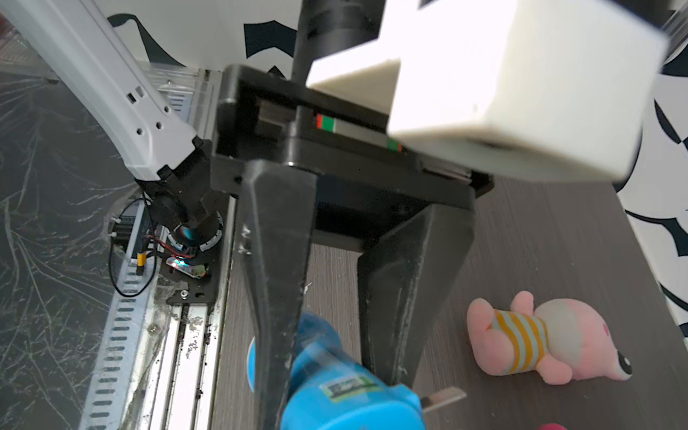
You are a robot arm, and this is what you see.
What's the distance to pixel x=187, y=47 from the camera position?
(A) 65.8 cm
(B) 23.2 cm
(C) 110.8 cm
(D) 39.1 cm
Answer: A
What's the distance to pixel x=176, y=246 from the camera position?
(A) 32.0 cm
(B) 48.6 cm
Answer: B
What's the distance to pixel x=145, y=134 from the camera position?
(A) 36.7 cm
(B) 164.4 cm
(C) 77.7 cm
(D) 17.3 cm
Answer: A
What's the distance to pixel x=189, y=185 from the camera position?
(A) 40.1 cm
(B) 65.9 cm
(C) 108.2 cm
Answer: A
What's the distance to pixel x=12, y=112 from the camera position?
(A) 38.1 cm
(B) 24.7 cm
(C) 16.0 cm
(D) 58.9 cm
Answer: D
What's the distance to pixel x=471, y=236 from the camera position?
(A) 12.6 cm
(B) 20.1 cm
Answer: A
